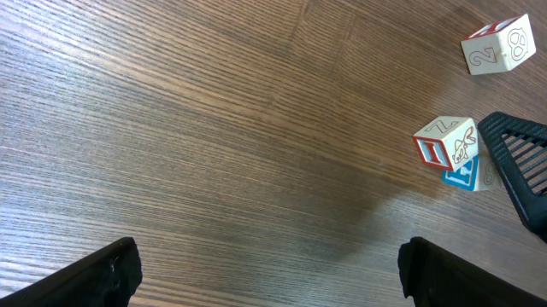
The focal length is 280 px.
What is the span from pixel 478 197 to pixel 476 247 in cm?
5.3

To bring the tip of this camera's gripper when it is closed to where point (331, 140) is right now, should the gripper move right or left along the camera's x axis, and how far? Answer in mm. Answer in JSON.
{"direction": "right", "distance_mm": 43}

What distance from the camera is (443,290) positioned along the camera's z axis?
7.7cm

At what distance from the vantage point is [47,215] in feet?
0.534

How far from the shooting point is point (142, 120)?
16.8cm

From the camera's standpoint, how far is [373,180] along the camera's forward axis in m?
0.221

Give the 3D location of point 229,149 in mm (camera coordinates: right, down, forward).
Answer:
(-30, -3, 186)

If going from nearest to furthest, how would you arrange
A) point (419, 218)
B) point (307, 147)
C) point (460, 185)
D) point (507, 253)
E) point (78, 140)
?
point (78, 140)
point (307, 147)
point (460, 185)
point (419, 218)
point (507, 253)

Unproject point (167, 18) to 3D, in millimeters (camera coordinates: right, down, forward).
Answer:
(-62, -80, 162)

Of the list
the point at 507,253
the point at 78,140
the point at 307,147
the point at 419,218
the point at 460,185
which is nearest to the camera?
the point at 78,140

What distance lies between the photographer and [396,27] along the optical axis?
203 mm

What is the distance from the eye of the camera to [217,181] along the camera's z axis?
0.614ft

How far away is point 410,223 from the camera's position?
0.240 meters

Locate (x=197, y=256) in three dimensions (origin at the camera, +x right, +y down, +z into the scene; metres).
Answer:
(-0.054, 0.071, 0.192)

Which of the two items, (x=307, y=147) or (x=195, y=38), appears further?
(x=307, y=147)

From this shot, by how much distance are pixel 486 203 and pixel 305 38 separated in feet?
0.764

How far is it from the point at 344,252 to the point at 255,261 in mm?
75

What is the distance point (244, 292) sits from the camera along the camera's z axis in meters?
0.207

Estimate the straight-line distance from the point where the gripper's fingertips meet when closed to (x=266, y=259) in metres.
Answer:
0.121

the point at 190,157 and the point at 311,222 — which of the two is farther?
the point at 311,222

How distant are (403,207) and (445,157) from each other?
0.056 m

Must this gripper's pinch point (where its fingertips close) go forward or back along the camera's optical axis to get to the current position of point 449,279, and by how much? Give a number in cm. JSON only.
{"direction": "back", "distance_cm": 2.1}

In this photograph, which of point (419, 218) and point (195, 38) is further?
point (419, 218)

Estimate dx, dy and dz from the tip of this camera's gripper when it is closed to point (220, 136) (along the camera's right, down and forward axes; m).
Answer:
(-0.034, -0.046, 0.087)

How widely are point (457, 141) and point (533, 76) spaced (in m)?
0.130

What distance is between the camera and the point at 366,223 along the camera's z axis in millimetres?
227

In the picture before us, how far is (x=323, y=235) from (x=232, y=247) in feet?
0.235
